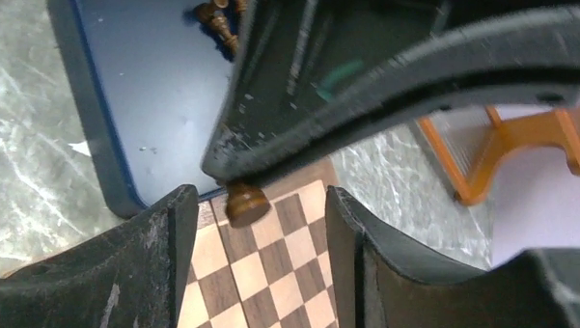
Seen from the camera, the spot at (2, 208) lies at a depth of 25.8 cm.
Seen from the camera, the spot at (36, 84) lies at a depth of 27.9 cm.
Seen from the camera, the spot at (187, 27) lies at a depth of 35.9 cm.
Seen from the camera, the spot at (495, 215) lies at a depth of 67.1 cm.
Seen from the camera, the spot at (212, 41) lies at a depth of 37.4 cm.
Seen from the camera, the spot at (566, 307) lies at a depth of 3.3 cm.
